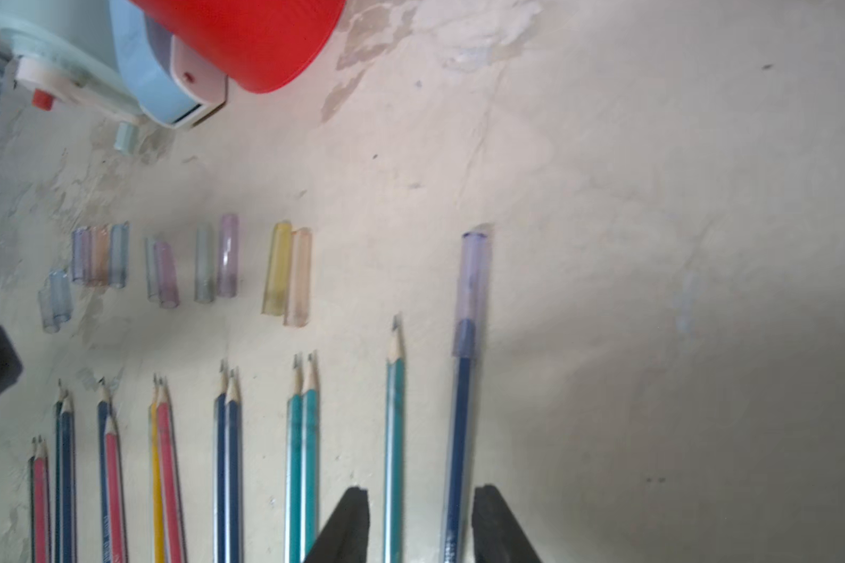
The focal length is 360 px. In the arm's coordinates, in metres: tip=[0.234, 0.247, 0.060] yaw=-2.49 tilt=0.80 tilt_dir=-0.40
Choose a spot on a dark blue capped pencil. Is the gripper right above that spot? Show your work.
Dark blue capped pencil: at (460, 435)
Spot straight below the gripper: (480, 477)
Offset right in the image ≈ -0.007 m
Offset up in the image ≈ 0.014 m
Image right, in the arm's axes = (cos(yaw), sin(yaw)) = (cos(-2.49), sin(-2.49)) = (-0.795, -0.606)
Image up, in the arm's axes = (-sin(yaw), cos(yaw)) = (0.606, -0.795)
Move = offset right * image right + offset up * image up = -0.007 * (-0.795, -0.606) + 0.014 * (0.606, -0.795) = (0.014, -0.007) m
Goal = tip + move = (0.234, 0.247) + (0.014, -0.007) = (0.248, 0.240) m
Length of the move = sqrt(0.014^2 + (-0.007)^2) = 0.016 m
Lined up (within 0.02 m)? 0.016 < 0.02, so yes
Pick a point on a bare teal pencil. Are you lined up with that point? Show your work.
Bare teal pencil: at (395, 435)
Spot straight below the gripper: (480, 477)
Offset right in the image ≈ -0.035 m
Offset up in the image ≈ 0.013 m
Image right, in the arm's axes = (cos(yaw), sin(yaw)) = (cos(-2.49), sin(-2.49)) = (-0.795, -0.606)
Image up, in the arm's axes = (-sin(yaw), cos(yaw)) = (0.606, -0.795)
Move = offset right * image right + offset up * image up = -0.035 * (-0.795, -0.606) + 0.013 * (0.606, -0.795) = (0.036, 0.011) m
Goal = tip + move = (0.234, 0.247) + (0.036, 0.011) = (0.270, 0.258) m
Length of the move = sqrt(0.036^2 + 0.011^2) = 0.038 m
Lined up (within 0.02 m)? 0.038 >= 0.02, so no
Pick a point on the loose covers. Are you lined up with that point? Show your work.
Loose covers: at (299, 277)
Spot straight below the gripper: (480, 477)
Offset right in the image ≈ -0.096 m
Offset up in the image ≈ 0.086 m
Image right, in the arm's axes = (cos(yaw), sin(yaw)) = (cos(-2.49), sin(-2.49)) = (-0.795, -0.606)
Image up, in the arm's axes = (-sin(yaw), cos(yaw)) = (0.606, -0.795)
Move = offset right * image right + offset up * image up = -0.096 * (-0.795, -0.606) + 0.086 * (0.606, -0.795) = (0.128, -0.010) m
Goal = tip + move = (0.234, 0.247) + (0.128, -0.010) = (0.362, 0.237) m
Length of the move = sqrt(0.128^2 + (-0.010)^2) = 0.128 m
Lined up (within 0.02 m)? 0.128 >= 0.02, so no
